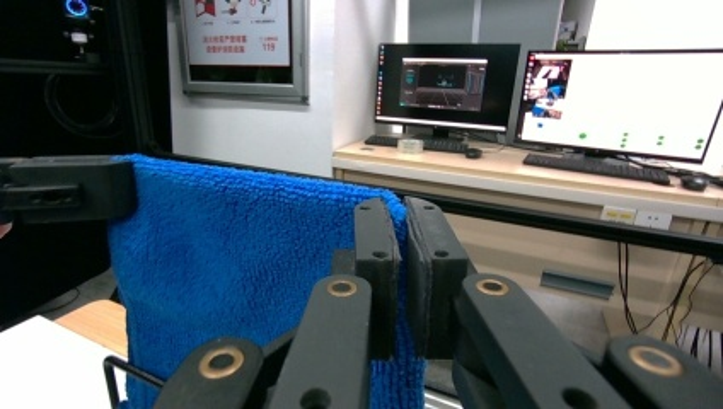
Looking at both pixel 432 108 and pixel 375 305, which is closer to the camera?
pixel 375 305

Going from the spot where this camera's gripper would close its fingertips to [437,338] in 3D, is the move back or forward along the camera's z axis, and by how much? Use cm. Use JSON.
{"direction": "back", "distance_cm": 3.5}

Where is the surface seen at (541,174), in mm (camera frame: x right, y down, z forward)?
(600, -98, 1226)

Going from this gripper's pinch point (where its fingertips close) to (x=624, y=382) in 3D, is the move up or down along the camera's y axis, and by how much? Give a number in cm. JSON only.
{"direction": "down", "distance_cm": 1.7}

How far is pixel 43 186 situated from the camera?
0.15 m

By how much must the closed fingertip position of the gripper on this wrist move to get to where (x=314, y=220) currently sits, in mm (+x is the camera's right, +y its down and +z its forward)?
(-25, -1, 16)

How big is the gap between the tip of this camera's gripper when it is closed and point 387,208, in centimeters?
0.8

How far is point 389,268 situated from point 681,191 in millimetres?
1387

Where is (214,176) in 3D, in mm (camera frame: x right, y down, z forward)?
(-62, -12, 156)

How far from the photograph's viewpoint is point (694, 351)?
1.20 m

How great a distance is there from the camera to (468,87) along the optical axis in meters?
1.59

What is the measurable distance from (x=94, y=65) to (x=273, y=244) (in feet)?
5.19

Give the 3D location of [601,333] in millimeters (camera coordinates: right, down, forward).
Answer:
(1052, 566, 1610)

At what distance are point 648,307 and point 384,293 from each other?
1.45m

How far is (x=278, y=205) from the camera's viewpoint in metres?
0.14

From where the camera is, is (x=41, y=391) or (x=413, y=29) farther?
(x=413, y=29)

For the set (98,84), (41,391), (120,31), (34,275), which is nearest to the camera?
(41,391)

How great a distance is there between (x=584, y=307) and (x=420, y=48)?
1451 millimetres

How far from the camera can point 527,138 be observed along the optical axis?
1518 mm

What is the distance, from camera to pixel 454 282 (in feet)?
0.25

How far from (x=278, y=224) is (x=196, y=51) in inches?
66.83

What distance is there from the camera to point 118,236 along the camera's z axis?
0.18 meters

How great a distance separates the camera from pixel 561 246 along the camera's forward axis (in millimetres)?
1241

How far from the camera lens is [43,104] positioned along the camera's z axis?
1.26 metres

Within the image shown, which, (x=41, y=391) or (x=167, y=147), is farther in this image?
(x=167, y=147)

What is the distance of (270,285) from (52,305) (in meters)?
2.10

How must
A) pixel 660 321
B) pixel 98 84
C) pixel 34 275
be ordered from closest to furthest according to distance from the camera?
pixel 660 321 → pixel 98 84 → pixel 34 275
